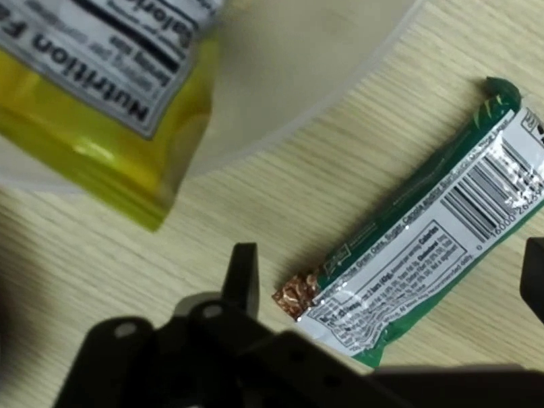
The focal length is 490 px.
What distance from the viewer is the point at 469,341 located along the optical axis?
21.8 cm

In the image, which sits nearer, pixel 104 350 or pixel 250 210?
pixel 104 350

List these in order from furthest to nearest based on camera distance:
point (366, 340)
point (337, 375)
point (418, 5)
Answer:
point (366, 340) > point (418, 5) > point (337, 375)

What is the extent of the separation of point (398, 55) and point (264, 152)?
0.066 metres

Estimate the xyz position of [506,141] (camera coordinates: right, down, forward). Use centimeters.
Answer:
(8.5, -2.3, 17.4)

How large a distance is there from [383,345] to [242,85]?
120mm

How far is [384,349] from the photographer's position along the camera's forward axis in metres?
0.223

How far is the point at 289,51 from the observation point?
0.561 feet

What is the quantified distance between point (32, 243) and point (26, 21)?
0.156 m

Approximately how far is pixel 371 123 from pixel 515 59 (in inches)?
2.39

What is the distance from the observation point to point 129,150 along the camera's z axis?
0.105m

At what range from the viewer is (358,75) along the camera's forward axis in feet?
0.366

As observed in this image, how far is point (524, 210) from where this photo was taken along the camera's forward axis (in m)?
0.178

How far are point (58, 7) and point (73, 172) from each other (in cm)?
3.2

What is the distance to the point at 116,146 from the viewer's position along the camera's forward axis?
0.104 m

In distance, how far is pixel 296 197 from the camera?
0.211 meters

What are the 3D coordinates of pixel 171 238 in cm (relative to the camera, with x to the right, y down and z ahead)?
(-4.4, 1.5, 22.1)

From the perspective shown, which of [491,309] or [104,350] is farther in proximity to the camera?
[491,309]

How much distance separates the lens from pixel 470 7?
18.5cm

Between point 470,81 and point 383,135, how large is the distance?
0.040 meters

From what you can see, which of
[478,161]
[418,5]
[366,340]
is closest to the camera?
[418,5]

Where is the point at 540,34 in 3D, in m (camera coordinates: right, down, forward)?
(0.104, -0.066, 0.185)

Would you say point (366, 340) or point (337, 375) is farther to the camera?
point (366, 340)
